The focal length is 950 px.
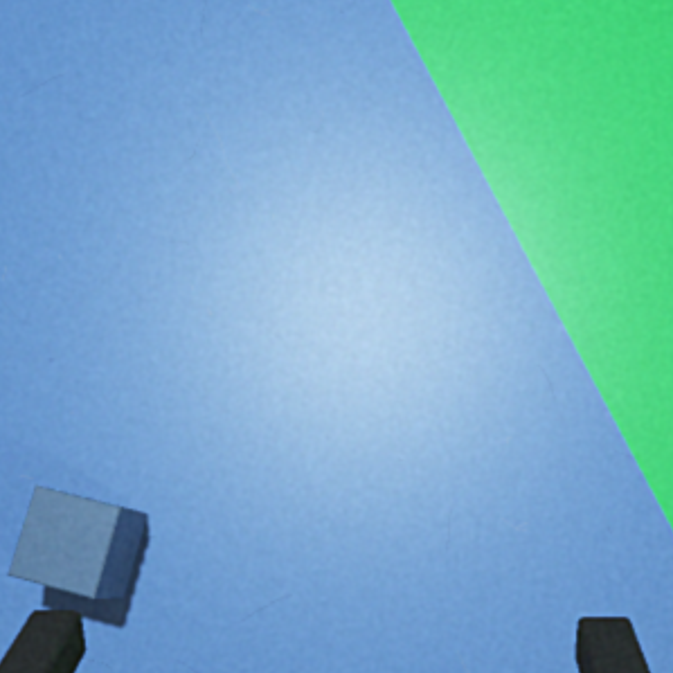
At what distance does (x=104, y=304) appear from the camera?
28.0 centimetres

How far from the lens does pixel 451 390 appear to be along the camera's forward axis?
0.26m

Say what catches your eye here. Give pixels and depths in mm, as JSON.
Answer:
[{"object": "block", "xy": [77, 543], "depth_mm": 239}]

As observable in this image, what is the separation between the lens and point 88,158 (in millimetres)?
292

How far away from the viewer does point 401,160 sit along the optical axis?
281 mm

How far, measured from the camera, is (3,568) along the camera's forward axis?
0.26 meters

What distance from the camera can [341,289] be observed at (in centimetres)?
27.3

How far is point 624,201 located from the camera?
10.70 inches
